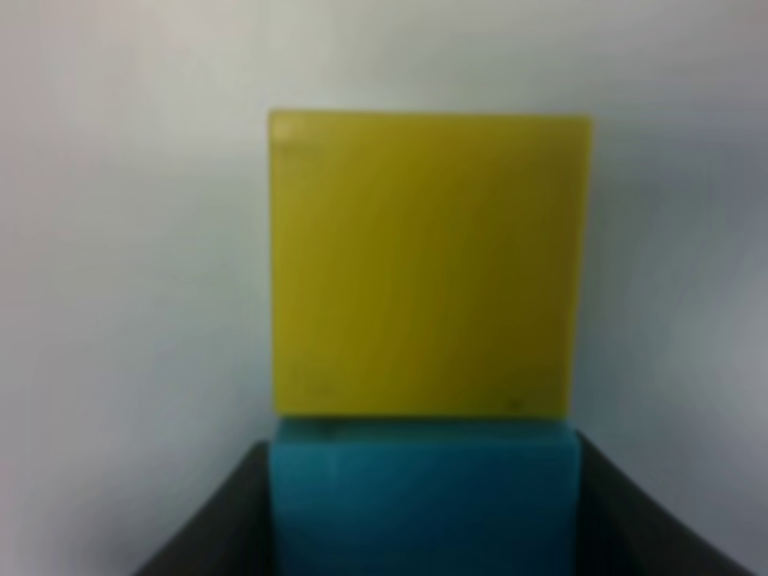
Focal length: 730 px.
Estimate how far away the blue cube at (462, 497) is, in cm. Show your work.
Real size ≈ 4.4 cm
Opposite edges: (270, 497), (577, 497)
Size in the image = 577 - 270 = 307 px
Depth = focal length × real size / size in the image = 730 × 4.4 / 307 = 10.5 cm
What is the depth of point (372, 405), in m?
0.10
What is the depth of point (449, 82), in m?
0.12
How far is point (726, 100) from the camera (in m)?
0.13
